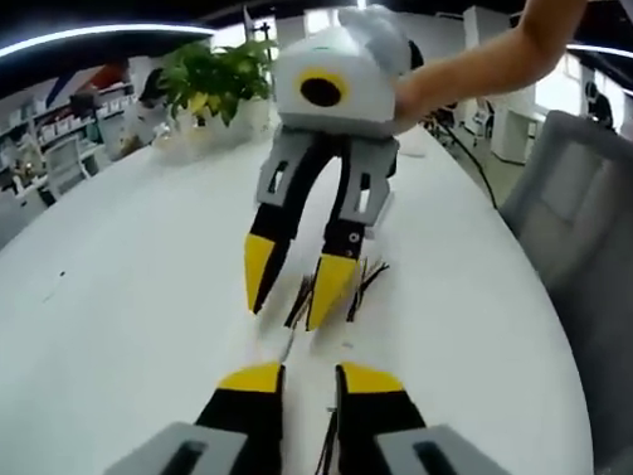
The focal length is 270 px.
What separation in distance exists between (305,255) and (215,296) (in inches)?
3.73

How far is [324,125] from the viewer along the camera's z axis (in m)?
0.16

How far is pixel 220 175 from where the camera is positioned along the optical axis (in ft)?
1.59

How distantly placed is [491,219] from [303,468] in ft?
1.08

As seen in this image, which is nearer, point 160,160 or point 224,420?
point 224,420

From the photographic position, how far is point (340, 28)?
0.12 meters

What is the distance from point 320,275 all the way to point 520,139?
403.3cm

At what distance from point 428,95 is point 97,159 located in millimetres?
3440

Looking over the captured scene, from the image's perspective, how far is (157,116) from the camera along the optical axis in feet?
3.86

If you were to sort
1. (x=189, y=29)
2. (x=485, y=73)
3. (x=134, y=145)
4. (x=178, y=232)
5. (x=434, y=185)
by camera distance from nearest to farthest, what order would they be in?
(x=485, y=73) < (x=178, y=232) < (x=434, y=185) < (x=134, y=145) < (x=189, y=29)

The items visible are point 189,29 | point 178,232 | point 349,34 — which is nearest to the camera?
point 349,34

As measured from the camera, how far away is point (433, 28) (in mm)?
3404

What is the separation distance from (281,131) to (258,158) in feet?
1.30

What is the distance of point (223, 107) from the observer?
22.08 inches

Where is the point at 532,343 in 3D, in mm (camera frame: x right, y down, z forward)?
(168, 82, 142)

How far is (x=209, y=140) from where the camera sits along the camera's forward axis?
62.7 centimetres

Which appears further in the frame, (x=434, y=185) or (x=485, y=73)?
(x=434, y=185)

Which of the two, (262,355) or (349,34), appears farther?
(262,355)

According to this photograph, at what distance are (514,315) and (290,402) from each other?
18.6 centimetres

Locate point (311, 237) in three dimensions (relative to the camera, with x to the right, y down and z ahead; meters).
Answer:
(-0.005, 0.000, 0.284)

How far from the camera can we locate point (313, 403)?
0.14 metres

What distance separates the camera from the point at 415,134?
0.66 meters

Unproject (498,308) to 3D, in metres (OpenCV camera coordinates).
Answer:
(0.153, 0.059, 0.179)
